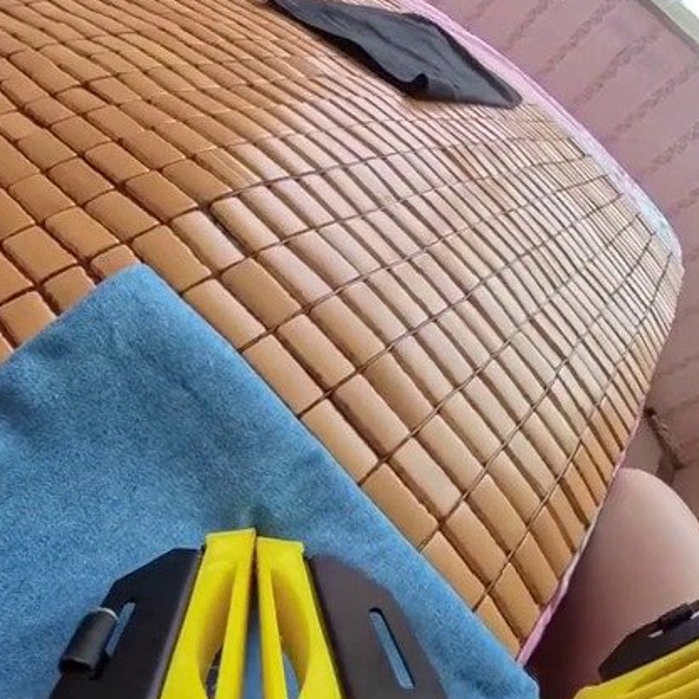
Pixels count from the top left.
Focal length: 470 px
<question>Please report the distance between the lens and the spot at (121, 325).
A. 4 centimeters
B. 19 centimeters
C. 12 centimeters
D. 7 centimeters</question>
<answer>B.</answer>
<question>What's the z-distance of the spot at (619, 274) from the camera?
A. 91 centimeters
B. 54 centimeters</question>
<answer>B.</answer>
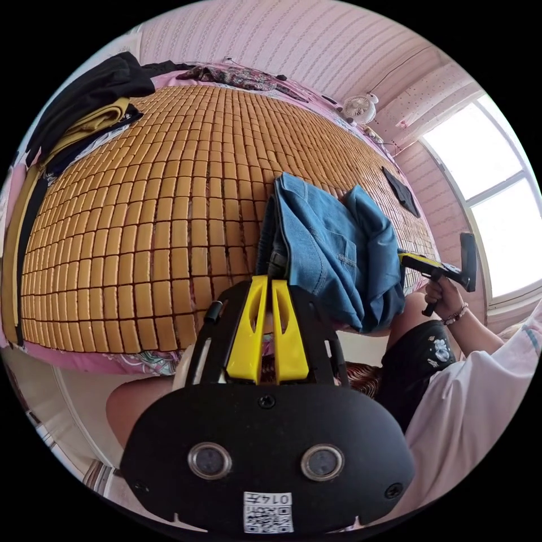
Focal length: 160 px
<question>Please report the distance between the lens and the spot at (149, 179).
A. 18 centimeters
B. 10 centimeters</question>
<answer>A.</answer>
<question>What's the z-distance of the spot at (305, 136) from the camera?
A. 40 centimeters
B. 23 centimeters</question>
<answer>A.</answer>
